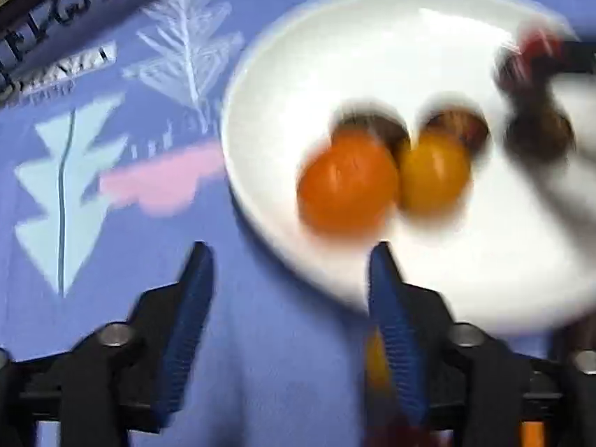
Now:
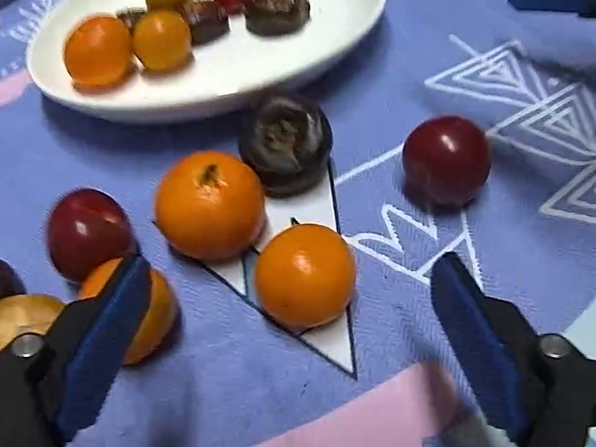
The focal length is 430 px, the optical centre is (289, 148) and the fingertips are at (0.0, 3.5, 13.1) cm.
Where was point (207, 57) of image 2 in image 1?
[473, 204]
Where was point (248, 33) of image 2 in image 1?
[507, 154]
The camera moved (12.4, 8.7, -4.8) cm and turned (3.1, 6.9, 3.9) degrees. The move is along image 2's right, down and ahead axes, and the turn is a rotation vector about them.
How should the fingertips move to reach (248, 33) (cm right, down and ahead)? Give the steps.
In image 1: (507, 154)
Lens distortion: too large to triangulate
Depth by eye ≈ 28.3 cm
Right of the camera ≈ -2.8 cm
Down from the camera ≈ -7.8 cm
Offset = (right, down, depth) - fingertips = (-2.8, -7.8, 28.3) - (0.0, 3.5, 13.1) = (-2.8, -11.3, 15.2) cm
Between the fingers? no
